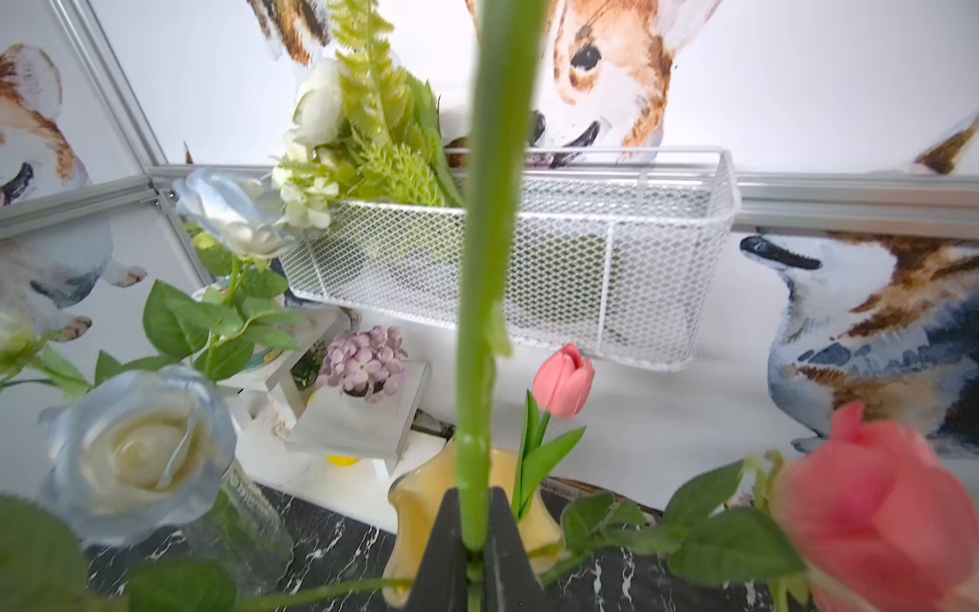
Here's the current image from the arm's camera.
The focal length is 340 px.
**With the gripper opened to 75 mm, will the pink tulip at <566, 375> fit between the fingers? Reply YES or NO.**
YES

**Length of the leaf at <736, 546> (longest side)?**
44 mm

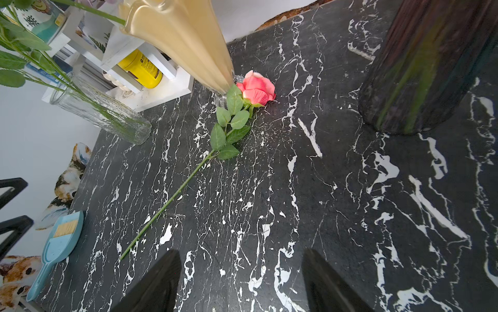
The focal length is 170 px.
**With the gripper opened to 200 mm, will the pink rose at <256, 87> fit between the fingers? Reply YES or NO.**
YES

